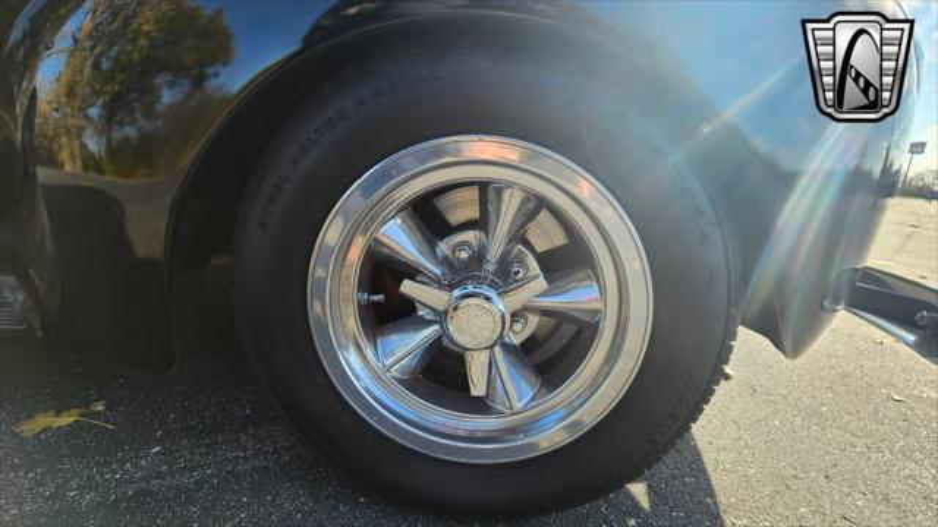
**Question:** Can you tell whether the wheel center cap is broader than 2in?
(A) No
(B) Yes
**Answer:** B

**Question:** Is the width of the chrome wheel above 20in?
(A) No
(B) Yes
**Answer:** A

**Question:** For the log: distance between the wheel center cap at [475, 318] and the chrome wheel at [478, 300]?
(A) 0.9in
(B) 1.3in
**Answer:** A

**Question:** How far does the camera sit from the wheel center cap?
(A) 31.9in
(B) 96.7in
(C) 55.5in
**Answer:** A

